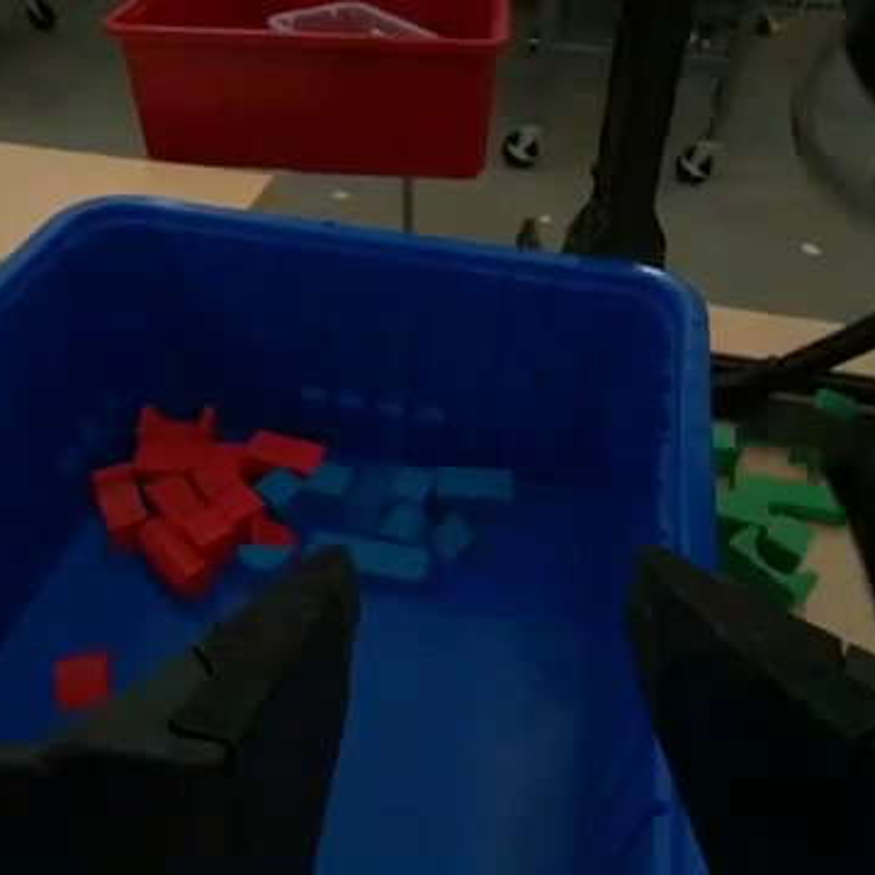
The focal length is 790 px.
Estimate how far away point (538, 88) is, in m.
3.159
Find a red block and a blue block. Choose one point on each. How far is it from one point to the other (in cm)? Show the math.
Red block: pixel (275, 450), depth: about 62.0 cm
Blue block: pixel (475, 484), depth: about 60.2 cm
Offset in the image plane: about 15.8 cm
Depth offset = 62.0 - 60.2 = 1.8 cm
Total distance = sqrt(offset in the image plane^2 + depth offset^2) = sqrt(15.8^2 + 1.8^2) = 15.9 cm
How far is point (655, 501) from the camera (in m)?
0.394
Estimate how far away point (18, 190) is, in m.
1.021
